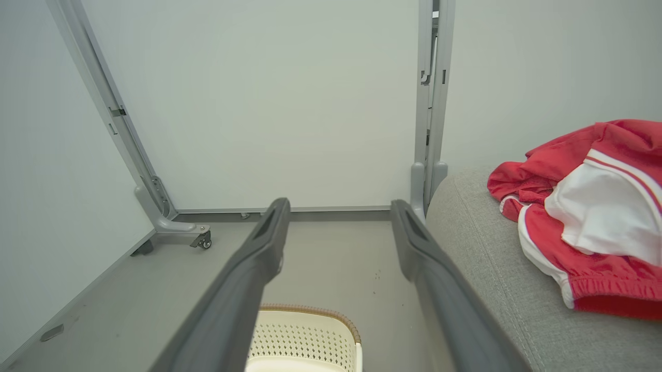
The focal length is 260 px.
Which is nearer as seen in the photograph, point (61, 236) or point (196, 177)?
point (61, 236)

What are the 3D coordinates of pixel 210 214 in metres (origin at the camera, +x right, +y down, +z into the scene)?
(-0.502, 0.126, 1.061)

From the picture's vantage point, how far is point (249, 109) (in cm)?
78.7

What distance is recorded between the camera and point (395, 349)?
534 millimetres

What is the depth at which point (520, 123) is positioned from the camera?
0.68 metres

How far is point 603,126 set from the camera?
26.8 cm

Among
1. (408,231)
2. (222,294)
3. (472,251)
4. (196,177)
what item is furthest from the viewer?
(196,177)

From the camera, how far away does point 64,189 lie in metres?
0.65

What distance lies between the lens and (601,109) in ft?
2.08

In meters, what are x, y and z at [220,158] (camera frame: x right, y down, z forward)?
(-0.384, -0.091, 0.887)

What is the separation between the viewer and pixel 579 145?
0.30m

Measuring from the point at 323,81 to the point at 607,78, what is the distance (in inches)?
28.59

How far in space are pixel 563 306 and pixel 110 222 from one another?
3.429 ft

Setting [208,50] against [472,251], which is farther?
[208,50]

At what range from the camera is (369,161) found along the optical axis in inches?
31.95

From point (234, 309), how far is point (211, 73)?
841 millimetres

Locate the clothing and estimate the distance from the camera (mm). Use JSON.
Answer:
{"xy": [584, 217], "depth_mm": 252}

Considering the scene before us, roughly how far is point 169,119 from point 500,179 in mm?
945
